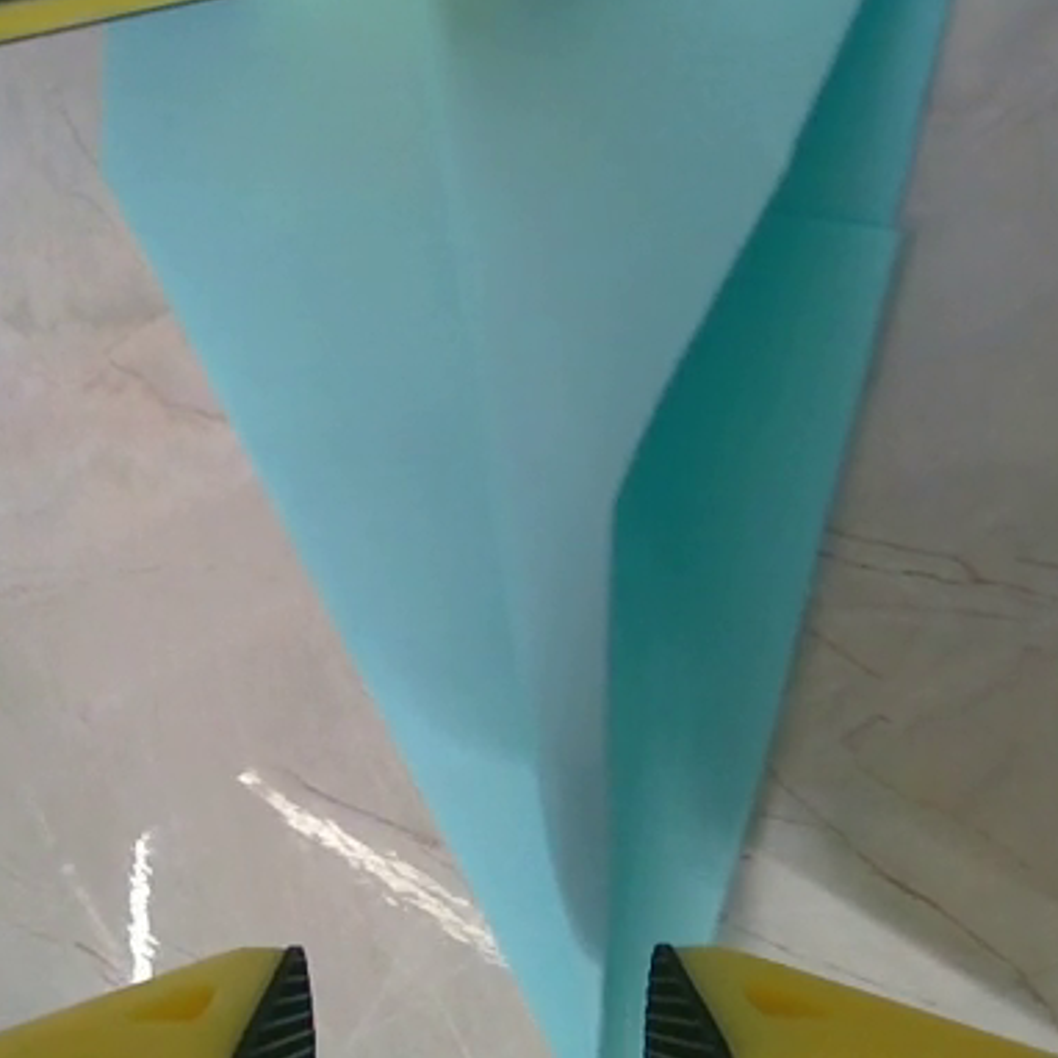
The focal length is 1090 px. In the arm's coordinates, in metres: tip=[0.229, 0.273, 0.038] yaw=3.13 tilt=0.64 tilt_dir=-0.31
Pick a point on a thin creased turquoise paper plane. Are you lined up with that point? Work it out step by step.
Thin creased turquoise paper plane: at (513, 211)
Where the gripper would land if lowered vertically: (635, 857)
Error right in the picture ≈ -0.014 m
Error up in the picture ≈ 0.066 m
Picture right, in the arm's axes = (cos(yaw), sin(yaw)) = (cos(3.13), sin(3.13)) = (-1.000, 0.012)
Picture up, in the arm's axes = (-sin(yaw), cos(yaw)) = (-0.012, -1.000)
Move = error right × picture right + error up × picture up = -0.014 × (-1.000, 0.012) + 0.066 × (-0.012, -1.000) = (0.013, -0.066) m
Target = tip + move = (0.229, 0.273) + (0.013, -0.066) = (0.242, 0.207) m
Distance to move = √(0.013² + (-0.066)²) = 0.067 m
Lined up (within 0.02 m)? 0.067 ≥ 0.02, so no
